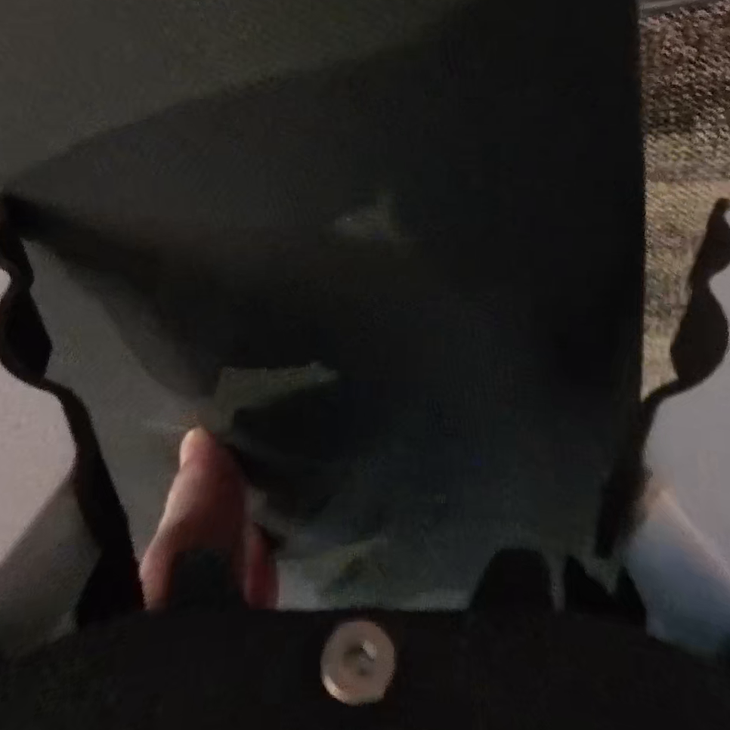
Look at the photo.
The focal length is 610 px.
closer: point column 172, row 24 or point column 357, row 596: Point column 172, row 24
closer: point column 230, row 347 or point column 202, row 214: Point column 202, row 214
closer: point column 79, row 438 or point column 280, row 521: Point column 79, row 438
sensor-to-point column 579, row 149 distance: 9.7 cm
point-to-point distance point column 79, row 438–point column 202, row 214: 5.4 cm
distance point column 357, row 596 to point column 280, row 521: 8.7 cm
